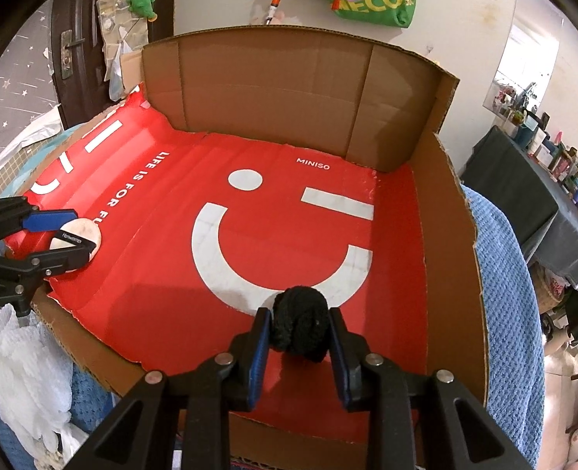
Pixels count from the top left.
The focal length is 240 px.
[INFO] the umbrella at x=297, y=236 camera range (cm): No umbrella in this image
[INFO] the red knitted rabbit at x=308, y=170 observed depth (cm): Not in the image
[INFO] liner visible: Yes
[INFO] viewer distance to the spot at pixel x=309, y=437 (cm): 8.4
